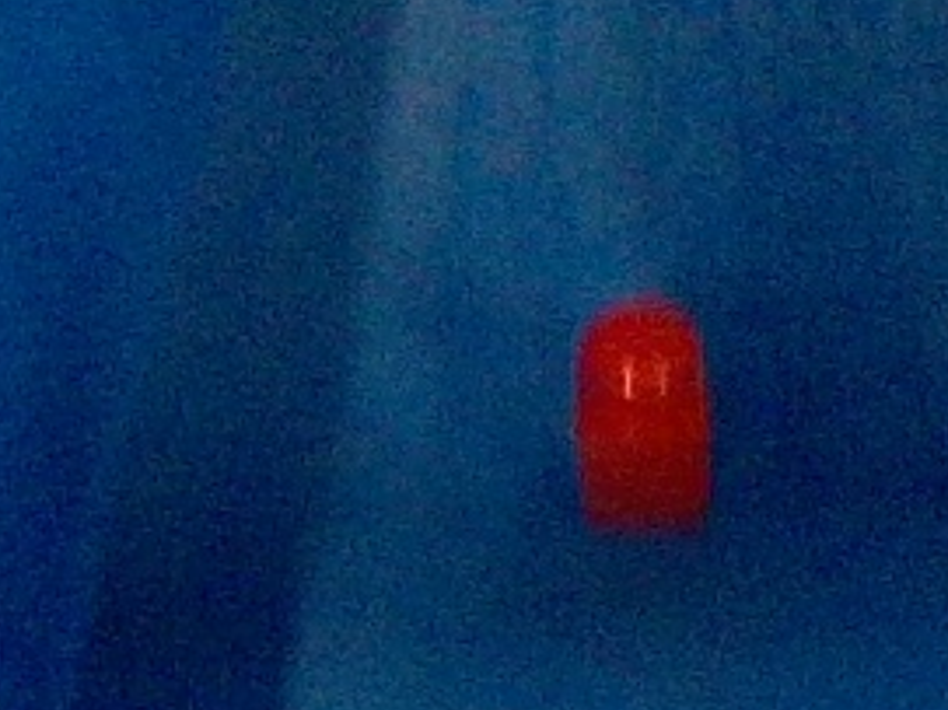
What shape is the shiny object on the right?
It is a short oblong with a rounded top and a flatter bottom.

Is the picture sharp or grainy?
The picture looks grainy and a bit blurry.

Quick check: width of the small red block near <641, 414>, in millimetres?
31

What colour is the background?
Blue, with darker patches

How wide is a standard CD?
About 12 centimetres

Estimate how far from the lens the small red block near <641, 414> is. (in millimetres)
313

